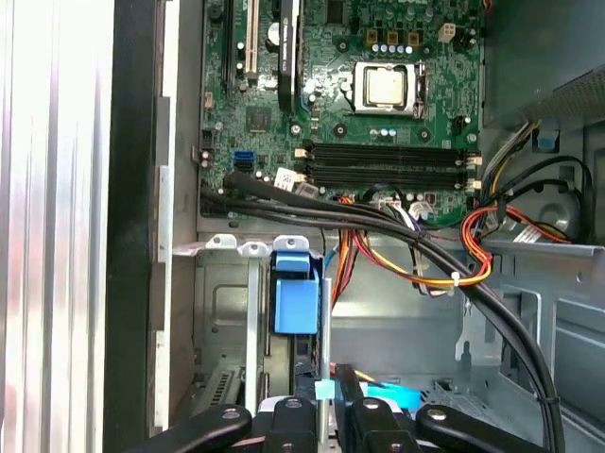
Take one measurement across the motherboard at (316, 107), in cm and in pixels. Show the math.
True span ≈ 24.6 cm
Endpoints: (203, 103), (479, 113)
Span in the image = √((479 − 203)² + (113 − 103)²) = 276 px
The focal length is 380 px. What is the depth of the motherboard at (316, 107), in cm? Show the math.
Distance from the camera = focal length × true span / span in the image = 380 × 24.6 / 276 = 33.9 cm
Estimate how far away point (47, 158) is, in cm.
33.3
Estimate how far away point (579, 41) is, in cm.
23.3
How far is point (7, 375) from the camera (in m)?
0.33
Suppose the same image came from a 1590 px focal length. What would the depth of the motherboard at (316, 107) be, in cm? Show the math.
Distance from the camera = focal length × true span / span in the image = 1590 × 24.6 / 276 = 141.7 cm
